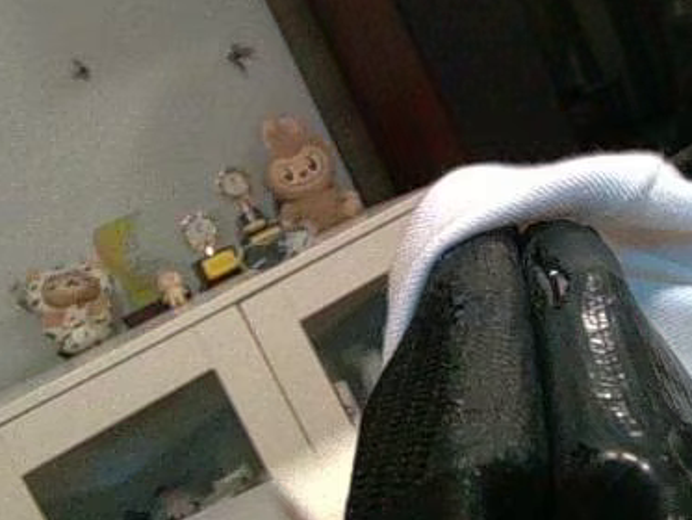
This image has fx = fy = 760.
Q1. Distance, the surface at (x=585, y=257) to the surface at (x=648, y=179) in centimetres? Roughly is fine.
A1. 2 centimetres

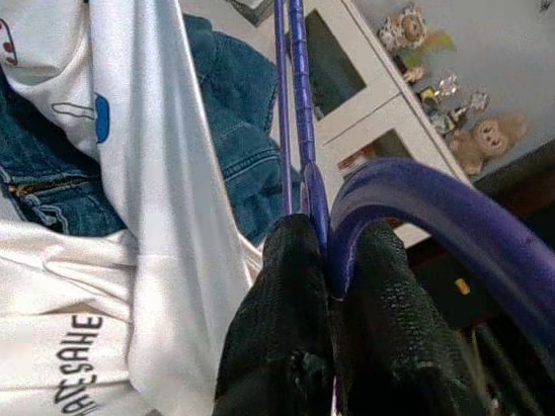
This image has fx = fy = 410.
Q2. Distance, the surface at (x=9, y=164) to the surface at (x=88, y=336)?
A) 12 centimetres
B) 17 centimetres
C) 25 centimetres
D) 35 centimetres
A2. A

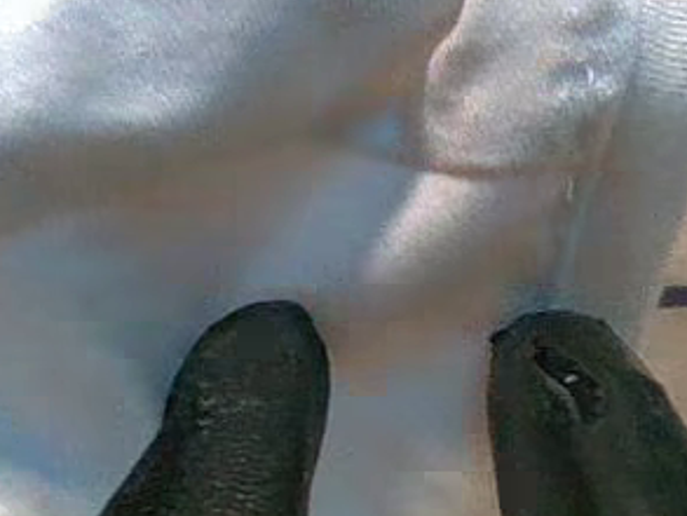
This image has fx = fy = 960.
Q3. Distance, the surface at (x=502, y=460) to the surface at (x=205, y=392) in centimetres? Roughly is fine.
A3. 3 centimetres

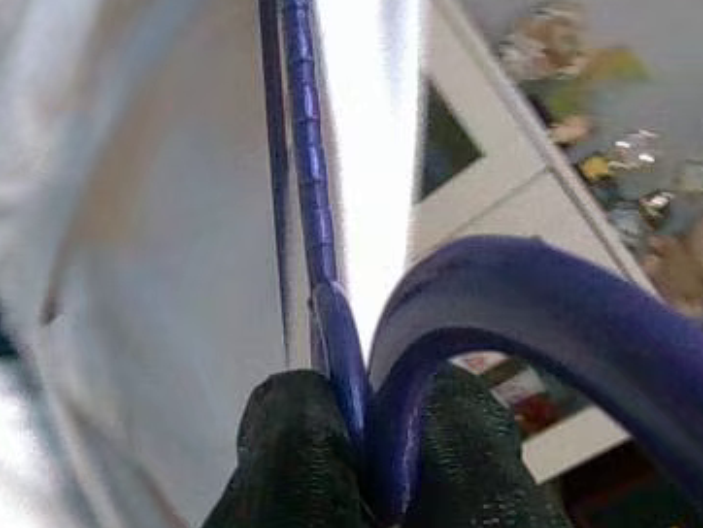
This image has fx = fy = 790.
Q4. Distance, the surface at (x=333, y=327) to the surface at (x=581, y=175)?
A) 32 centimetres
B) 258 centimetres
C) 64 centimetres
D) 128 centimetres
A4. D

